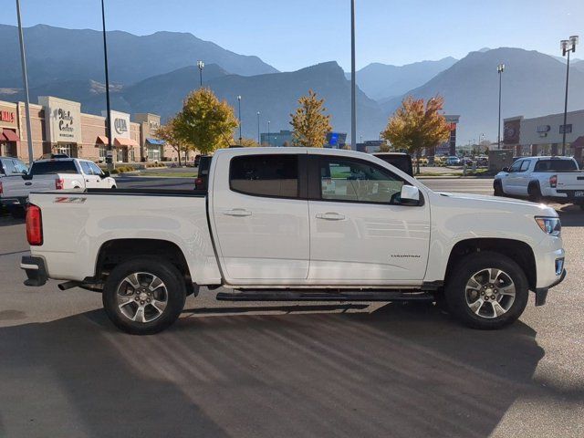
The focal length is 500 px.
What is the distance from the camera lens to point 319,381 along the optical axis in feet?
13.7

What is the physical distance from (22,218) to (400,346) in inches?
570

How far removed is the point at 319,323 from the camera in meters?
5.68

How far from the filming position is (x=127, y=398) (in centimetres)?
389

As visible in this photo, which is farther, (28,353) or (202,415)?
(28,353)

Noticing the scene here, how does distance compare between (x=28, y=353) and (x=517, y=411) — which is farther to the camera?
(x=28, y=353)

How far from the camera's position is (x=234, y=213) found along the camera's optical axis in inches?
203

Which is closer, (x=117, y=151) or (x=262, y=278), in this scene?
(x=262, y=278)

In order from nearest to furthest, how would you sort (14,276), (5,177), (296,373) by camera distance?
(296,373) < (14,276) < (5,177)

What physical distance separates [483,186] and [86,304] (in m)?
26.0

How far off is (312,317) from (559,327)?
8.95 feet

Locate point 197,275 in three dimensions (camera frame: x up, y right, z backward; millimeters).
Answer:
(-582, -980, -5227)

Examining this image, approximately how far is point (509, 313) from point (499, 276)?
1.32ft

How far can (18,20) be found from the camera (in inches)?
989

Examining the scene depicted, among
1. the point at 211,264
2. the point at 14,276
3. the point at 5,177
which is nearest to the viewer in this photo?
the point at 211,264

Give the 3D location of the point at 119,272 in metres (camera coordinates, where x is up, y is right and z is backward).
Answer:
(-0.55, -1.78, -5.20)

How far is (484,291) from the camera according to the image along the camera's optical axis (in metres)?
5.33

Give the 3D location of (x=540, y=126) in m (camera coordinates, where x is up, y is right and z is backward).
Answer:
(13.35, 35.83, -72.56)

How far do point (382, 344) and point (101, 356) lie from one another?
2.71m

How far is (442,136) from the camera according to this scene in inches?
1821

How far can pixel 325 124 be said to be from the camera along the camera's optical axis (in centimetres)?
4409

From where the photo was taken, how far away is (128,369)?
175 inches

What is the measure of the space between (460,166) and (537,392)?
228ft
